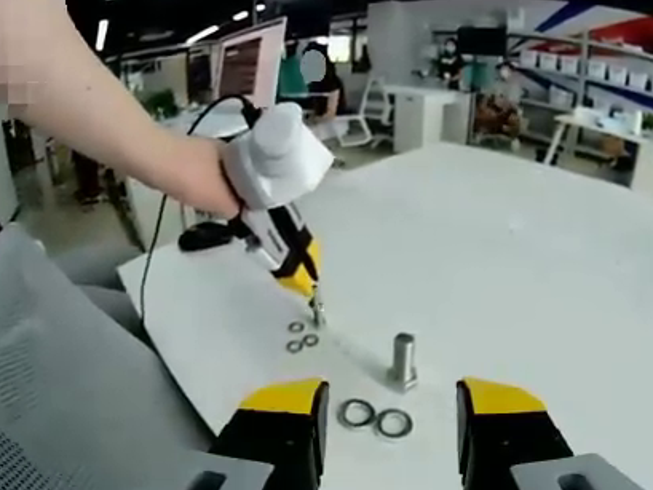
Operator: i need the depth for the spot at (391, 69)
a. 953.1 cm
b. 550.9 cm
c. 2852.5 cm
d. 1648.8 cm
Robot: b.
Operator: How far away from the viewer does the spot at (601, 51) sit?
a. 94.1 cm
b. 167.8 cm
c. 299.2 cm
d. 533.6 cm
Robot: c.
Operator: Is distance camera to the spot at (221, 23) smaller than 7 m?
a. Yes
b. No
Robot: a.
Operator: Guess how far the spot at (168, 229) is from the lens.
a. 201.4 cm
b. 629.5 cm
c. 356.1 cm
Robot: a.
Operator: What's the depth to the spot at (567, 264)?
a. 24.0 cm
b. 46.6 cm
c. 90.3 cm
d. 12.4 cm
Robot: b.
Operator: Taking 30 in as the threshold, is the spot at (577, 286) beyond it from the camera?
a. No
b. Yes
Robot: a.
